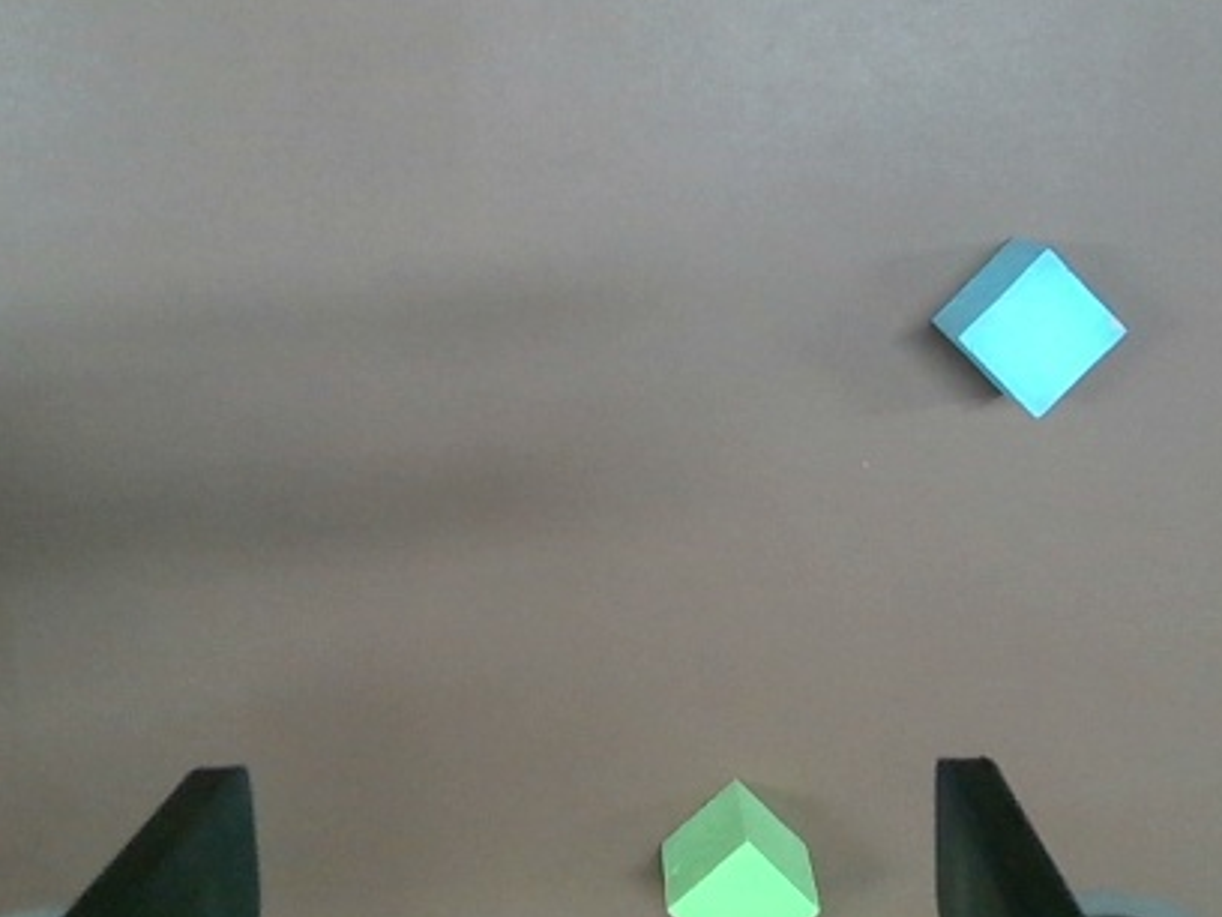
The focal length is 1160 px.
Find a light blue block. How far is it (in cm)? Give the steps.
Location: (1031, 322)
Edge pixels: (979, 272), (1083, 376)
Apparent span = √((1083 − 979)² + (376 − 272)²) = 147 px
Actual span ≈ 7.4 cm
Distance from the camera = focal length × actual span / apparent span = 1160 × 7.4 / 147 = 58.4 cm
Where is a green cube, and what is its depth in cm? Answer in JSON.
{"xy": [738, 873], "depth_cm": 60.9}
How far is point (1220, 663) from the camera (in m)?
0.654
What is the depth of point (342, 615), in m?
0.640
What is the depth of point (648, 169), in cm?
59.7
